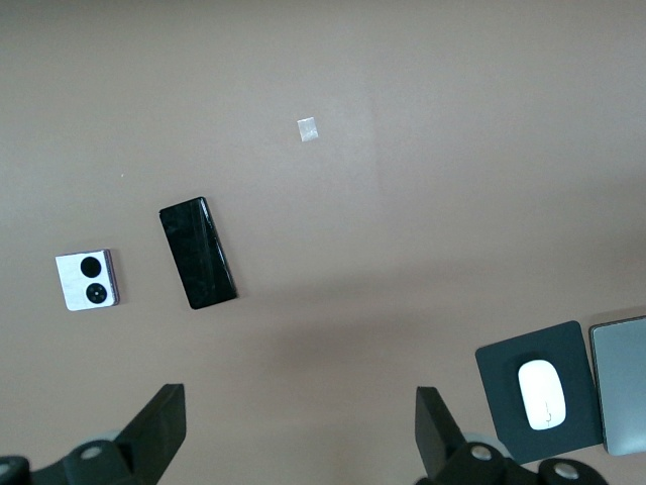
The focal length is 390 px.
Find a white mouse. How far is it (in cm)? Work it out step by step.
Location: (543, 399)
Edges: (534, 360), (550, 428)
Span in pixels = √((550 − 534)² + (428 − 360)²) = 70 px
True span ≈ 10.8 cm
Distance = focal length × true span / span in pixels = 390 × 10.8 / 70 = 60.2 cm
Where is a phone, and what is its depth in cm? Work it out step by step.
Location: (187, 221)
Edges: (181, 203), (214, 303)
Span in pixels = √((214 − 181)² + (303 − 203)²) = 105 px
True span ≈ 15.3 cm
Distance = focal length × true span / span in pixels = 390 × 15.3 / 105 = 56.8 cm
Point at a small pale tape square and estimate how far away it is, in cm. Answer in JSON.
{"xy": [306, 125], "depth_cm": 55.3}
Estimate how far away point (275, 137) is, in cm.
55.6
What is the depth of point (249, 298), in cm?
58.7
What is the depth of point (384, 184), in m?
0.561
